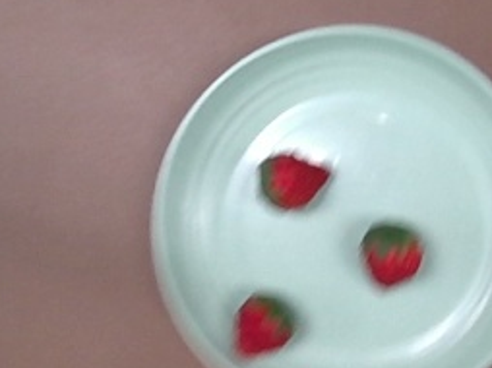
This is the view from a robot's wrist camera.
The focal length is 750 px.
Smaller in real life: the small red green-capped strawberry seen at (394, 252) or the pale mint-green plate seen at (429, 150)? the small red green-capped strawberry
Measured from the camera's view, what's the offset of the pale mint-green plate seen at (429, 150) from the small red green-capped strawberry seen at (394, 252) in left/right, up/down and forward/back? 0.8 in right, 2.1 in up, 0.7 in forward
